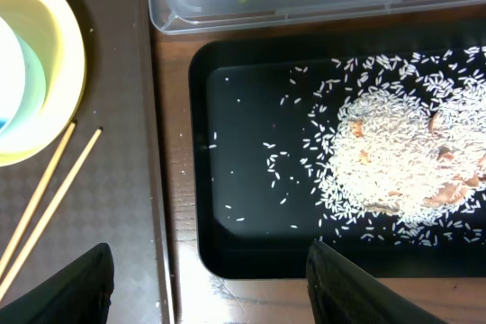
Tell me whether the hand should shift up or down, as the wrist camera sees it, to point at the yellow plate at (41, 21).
up
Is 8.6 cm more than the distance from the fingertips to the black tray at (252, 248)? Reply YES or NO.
NO
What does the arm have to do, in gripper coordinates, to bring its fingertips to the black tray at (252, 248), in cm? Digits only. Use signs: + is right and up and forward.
[4, -11, 14]
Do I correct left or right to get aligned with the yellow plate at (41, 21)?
left
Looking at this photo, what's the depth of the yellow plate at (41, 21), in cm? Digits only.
27
